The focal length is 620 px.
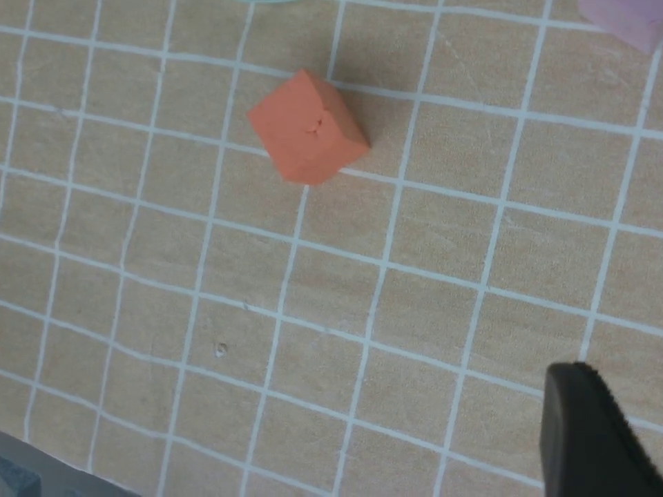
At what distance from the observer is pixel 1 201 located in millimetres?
393

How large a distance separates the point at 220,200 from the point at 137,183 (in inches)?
2.08

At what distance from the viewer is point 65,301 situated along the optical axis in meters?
0.38

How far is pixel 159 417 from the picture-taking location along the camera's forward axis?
351 millimetres

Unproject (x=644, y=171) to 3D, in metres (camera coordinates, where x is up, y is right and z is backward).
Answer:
(0.032, 0.131, -0.253)

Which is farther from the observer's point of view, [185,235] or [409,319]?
[185,235]

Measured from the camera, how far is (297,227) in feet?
1.04

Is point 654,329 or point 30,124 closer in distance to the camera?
point 654,329

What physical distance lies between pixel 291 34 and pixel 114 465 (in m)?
0.25

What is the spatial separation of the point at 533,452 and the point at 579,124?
14.6 centimetres

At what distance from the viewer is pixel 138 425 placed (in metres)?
0.36

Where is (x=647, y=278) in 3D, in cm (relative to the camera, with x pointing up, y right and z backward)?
(-1.3, 13.3, -25.3)

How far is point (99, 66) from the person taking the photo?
36.3cm

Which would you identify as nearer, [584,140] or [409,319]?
[584,140]

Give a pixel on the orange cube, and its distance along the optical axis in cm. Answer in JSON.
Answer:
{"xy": [305, 127], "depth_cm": 27.8}

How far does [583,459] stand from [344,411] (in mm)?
239

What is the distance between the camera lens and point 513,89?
0.27 m

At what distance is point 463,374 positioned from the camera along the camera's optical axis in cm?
28.5
